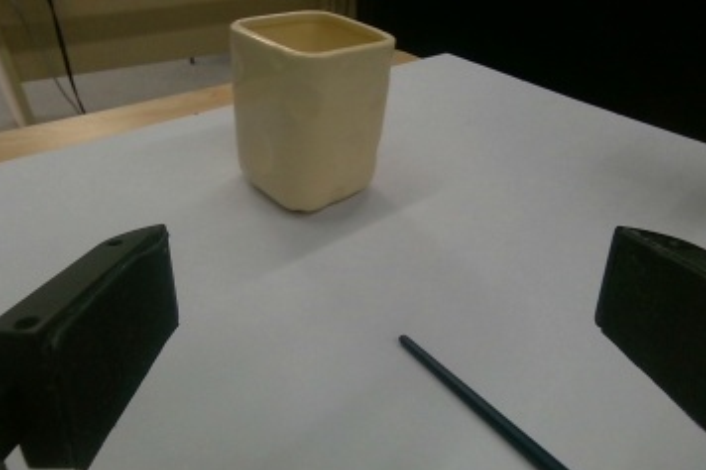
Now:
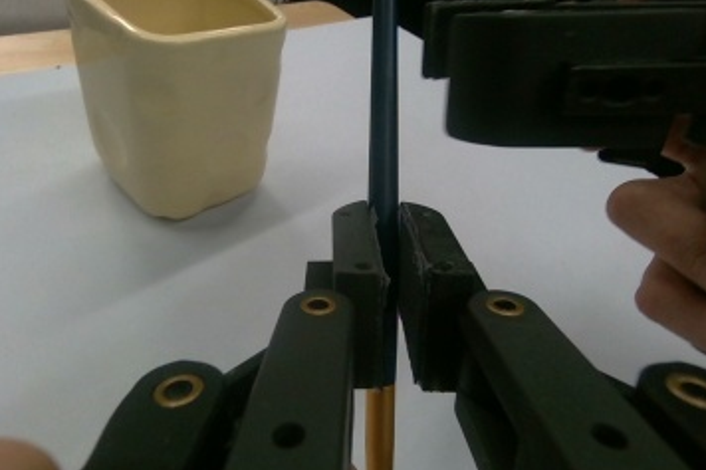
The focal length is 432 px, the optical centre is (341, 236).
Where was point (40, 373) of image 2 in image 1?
[227, 320]
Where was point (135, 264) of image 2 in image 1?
[282, 246]
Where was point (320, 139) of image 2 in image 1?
[413, 150]
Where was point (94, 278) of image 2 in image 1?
[253, 256]
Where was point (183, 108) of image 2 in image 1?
[323, 110]
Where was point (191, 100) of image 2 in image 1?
[329, 103]
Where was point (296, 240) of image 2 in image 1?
[409, 225]
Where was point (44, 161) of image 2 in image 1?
[200, 178]
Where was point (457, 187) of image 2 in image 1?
[544, 179]
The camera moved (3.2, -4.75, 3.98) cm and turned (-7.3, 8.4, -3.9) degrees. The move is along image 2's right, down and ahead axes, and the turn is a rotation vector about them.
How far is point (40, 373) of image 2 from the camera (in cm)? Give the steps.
Same point in image 1: (227, 320)
Lens distortion: small
Without the rotation = (227, 320) rotated by (7.3, -8.4, 3.9) degrees = (155, 256)
Parallax in y = 256 − 373 = -117 px
Pixels from centre = 256 − 236 = 20 px
Depth = (focal length × move down − pixels from centre × move ahead) / parallax = (432 × (-4.75) − 20 × 3.98) / (-117) = (-2052 − 79.6) / (-117) = -2131.6 / (-117) = 18.2 cm
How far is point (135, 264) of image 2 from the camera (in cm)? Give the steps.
Same point in image 1: (282, 246)
Lens distortion: small
Without the rotation = (282, 246) rotated by (7.3, -8.4, 3.9) degrees = (216, 184)
Parallax in x = 216 − 135 = 81 px
Pixels from centre = 216 − 341 = -125 px
Depth = (focal length × move right − pixels from centre × move ahead) / parallax = (432 × 3.2 − (-125) × 3.98) / 81 = (1382.4 − (-497.5)) / 81 = 1879.9 / 81 = 23.2 cm
